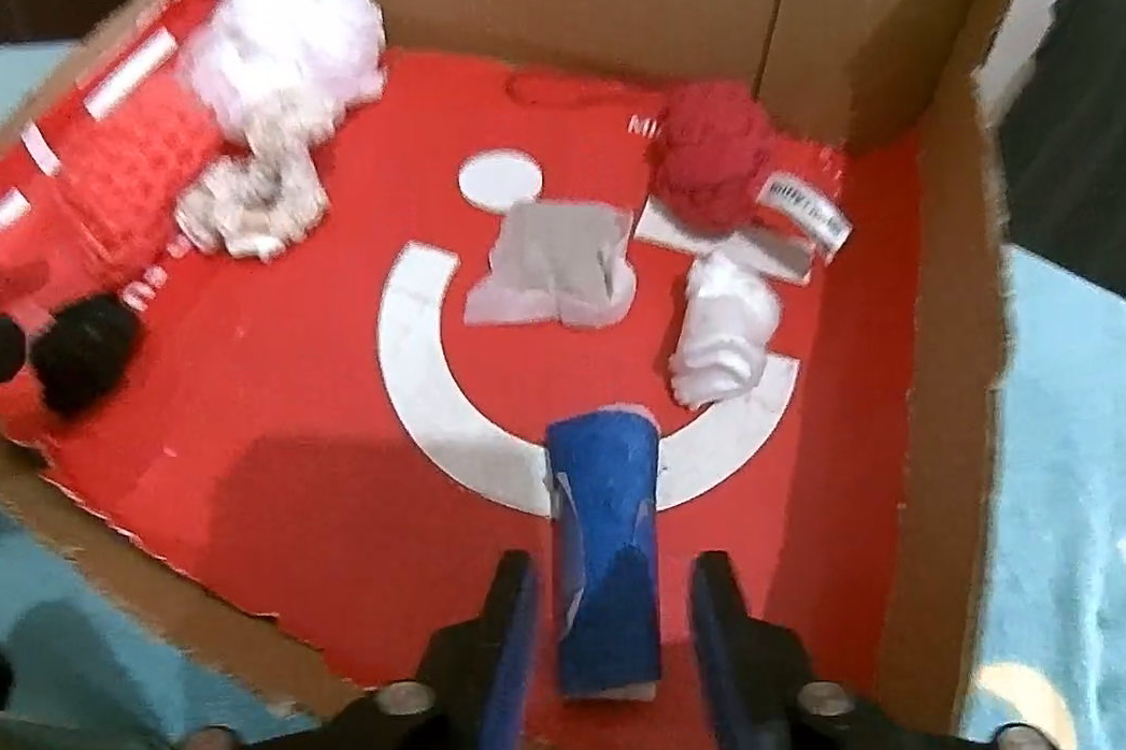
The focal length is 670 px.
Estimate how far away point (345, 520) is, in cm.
17.3
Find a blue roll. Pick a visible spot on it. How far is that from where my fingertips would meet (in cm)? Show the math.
Where the fingertips would meet: at (614, 586), depth ~ 12.9 cm
Blue roll: at (608, 550), depth ~ 16.0 cm
Forward = object depth - fingertip depth = 16.0 - 12.9 = 3.1 cm
Right of the fingertips ~ -0.1 cm
Down from the fingertips ~ -0.1 cm
Distance = sqrt(forward**2 + right**2 + down**2) = sqrt(3.1**2 + (-0.1)**2 + (-0.1)**2) = 3.1 cm
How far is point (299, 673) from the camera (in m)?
0.130
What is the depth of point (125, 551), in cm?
14.4
